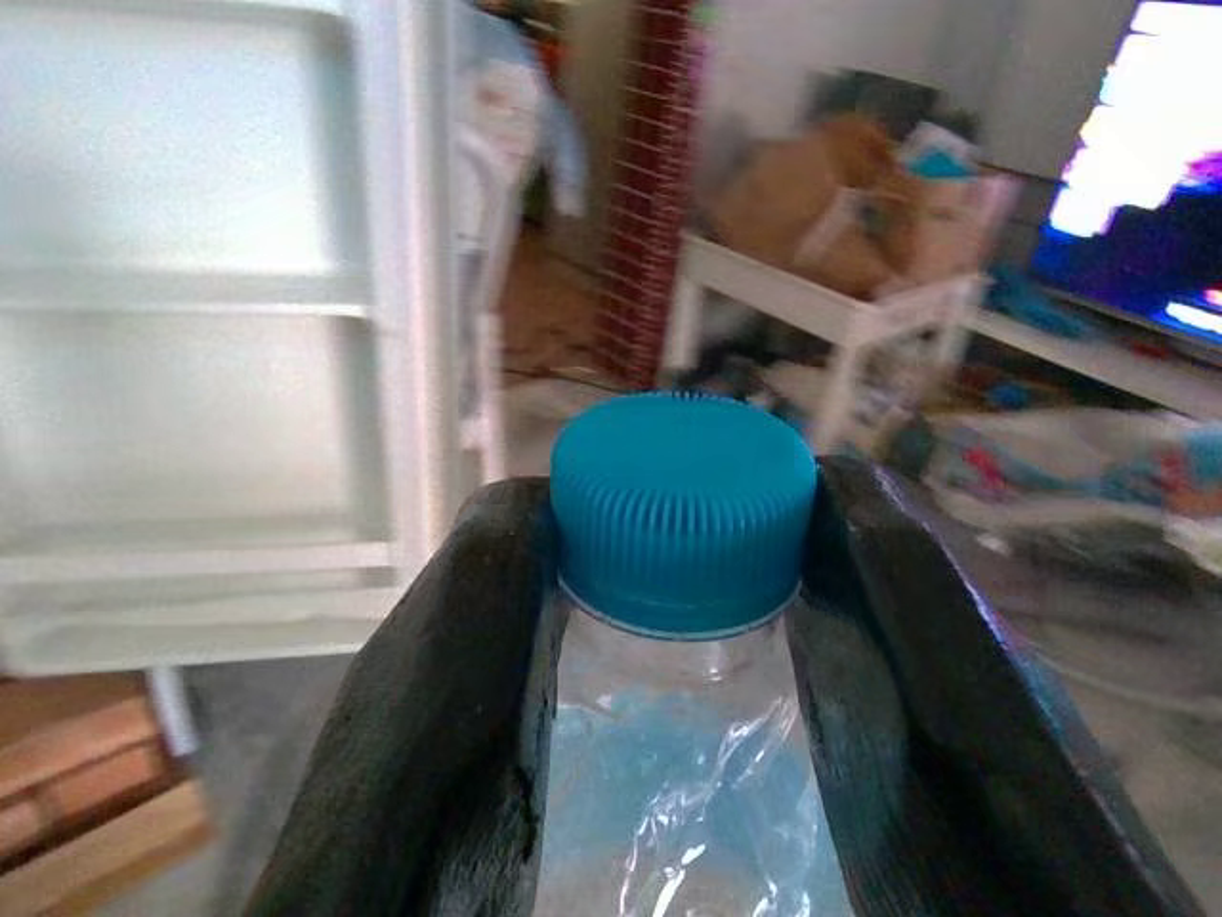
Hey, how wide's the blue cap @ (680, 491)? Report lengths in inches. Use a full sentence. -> The real-world width of the blue cap @ (680, 491) is close to 1.1 in.
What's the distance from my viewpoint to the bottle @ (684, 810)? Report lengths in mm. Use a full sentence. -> Seen from the camera, the bottle @ (684, 810) lies at a depth of 106 mm.
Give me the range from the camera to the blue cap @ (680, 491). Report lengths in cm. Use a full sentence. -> The blue cap @ (680, 491) appears at a camera distance of 7.9 cm.
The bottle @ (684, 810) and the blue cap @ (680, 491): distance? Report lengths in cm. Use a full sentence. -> A straight line from the bottle @ (684, 810) to the blue cap @ (680, 491) would be 5.3 cm long.
